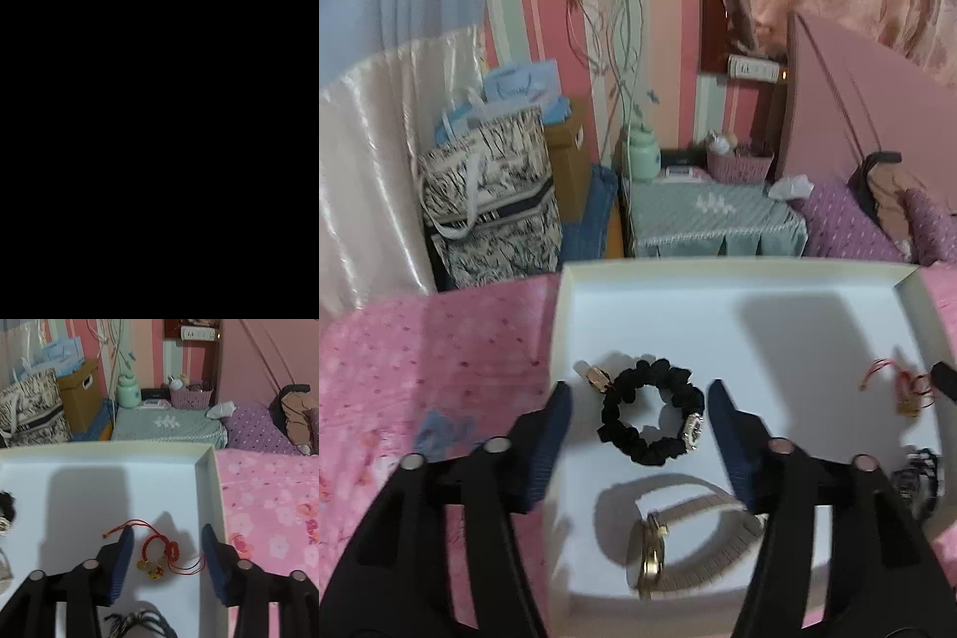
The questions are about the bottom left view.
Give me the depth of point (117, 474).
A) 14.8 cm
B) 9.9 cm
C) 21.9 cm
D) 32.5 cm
C)
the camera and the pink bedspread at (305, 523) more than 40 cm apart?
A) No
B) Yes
A)
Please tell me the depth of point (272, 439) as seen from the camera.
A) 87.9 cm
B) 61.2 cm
B)
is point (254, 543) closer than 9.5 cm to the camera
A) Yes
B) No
B)
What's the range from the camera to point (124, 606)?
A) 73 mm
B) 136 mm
B)
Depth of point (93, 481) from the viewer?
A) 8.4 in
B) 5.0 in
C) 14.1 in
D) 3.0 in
A)
